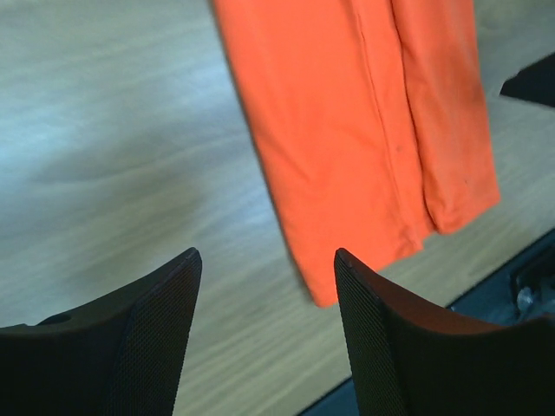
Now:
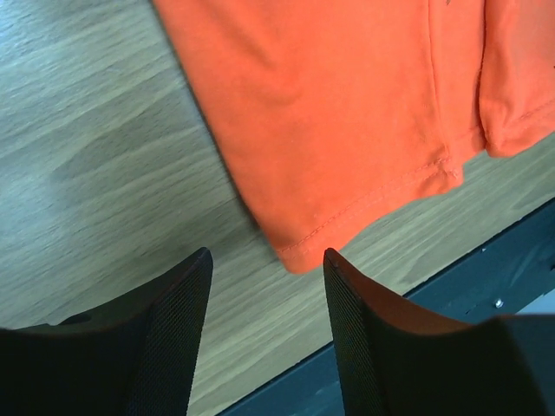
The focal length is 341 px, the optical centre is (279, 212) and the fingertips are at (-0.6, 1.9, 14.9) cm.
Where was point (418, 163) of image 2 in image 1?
[393, 236]
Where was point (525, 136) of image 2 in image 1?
[457, 221]
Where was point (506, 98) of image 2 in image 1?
[440, 198]
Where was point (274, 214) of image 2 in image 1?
[309, 261]
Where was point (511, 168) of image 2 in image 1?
[457, 245]
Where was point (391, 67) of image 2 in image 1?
[372, 182]
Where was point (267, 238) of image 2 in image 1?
[305, 281]
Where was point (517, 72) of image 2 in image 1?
[443, 184]
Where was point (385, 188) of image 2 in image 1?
[375, 252]
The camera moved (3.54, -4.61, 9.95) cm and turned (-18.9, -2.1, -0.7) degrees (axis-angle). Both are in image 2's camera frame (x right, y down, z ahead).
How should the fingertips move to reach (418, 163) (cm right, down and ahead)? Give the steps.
Match in image 1: (393, 236)
Lens distortion: small
With the camera's turn undone = (393, 236) rotated by (18.9, 2.1, 0.7) degrees = (411, 123)
Shift in y = 123 − 163 = -40 px
Pixels from centre = 123 − 212 = -89 px
Depth = (focal length × move down − pixels from centre × move ahead) / shift = (341 × (-4.61) − (-89) × 9.95) / (-40) = (-1572.01 − (-885.55)) / (-40) = -686.46 / (-40) = 17.2 cm
Right of the camera = (x − centre x) × depth / focal length = (418 − 279) × 17.2 / 341 = 7.0 cm
Down from the camera = (y − centre y) × depth / focal length = (163 − 212) × 17.2 / 341 = -2.5 cm
From the fingertips = (right, down, depth) − fingertips = (7.0, -2.5, 17.2) − (-0.6, 1.9, 14.9) = (7.6, -4.4, 2.3) cm
Would the fingertips close on that exact spot? no
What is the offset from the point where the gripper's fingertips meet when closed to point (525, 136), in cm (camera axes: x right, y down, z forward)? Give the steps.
Match in image 1: (457, 221)
Lens distortion: small
With the camera's turn undone = (457, 221) rotated by (18.9, 2.1, 0.7) degrees = (483, 107)
Shift in x = 483 − 525 = -42 px
Pixels from centre = 483 − 279 = 204 px
Depth = (focal length × move right − pixels from centre × move ahead) / shift = (341 × 3.54 − 204 × 9.95) / (-42) = (1207.14 − 2029.8) / (-42) = -822.66 / (-42) = 19.6 cm
Right of the camera ≈ 14.4 cm
Down from the camera ≈ -4.4 cm
From the fingertips = (right, down, depth) − fingertips = (14.4, -4.4, 19.6) − (-0.6, 1.9, 14.9) = (15.0, -6.3, 4.7) cm
Would the fingertips close on that exact spot? no
